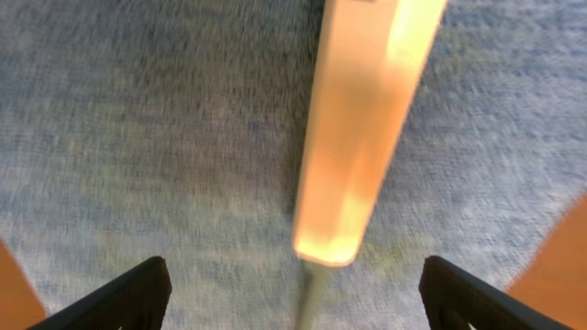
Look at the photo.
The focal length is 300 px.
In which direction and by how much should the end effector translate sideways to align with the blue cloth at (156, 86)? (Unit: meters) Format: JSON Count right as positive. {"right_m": -0.056}
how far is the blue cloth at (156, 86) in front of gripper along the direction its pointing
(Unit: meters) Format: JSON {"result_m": 0.048}
